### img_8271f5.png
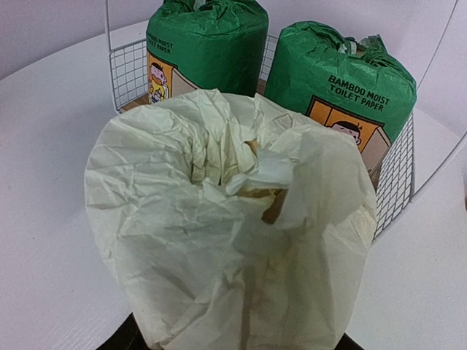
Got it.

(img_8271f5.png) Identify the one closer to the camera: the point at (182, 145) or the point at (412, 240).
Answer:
The point at (182, 145) is nearer.
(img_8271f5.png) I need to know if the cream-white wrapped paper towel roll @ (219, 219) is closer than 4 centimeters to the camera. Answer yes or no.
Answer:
no
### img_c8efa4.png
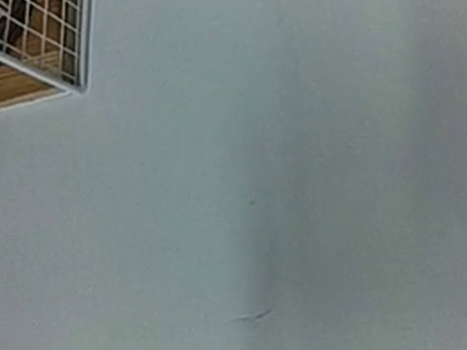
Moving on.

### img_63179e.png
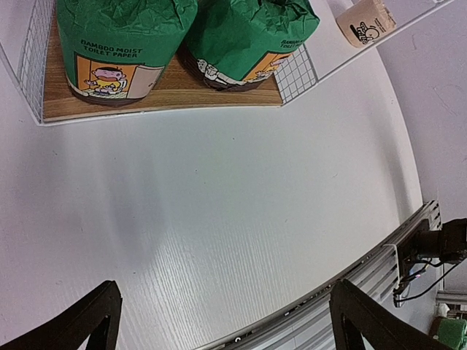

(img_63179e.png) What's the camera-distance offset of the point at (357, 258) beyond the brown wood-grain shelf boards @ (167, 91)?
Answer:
Close to 10.6 centimeters.
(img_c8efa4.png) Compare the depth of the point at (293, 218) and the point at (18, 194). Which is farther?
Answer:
the point at (18, 194)
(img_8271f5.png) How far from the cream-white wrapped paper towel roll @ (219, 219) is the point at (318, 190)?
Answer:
About 3.7 centimeters.
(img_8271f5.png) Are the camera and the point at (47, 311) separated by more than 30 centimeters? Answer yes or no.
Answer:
no
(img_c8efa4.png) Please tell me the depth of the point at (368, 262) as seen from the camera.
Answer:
It's about 23.4 centimeters away.
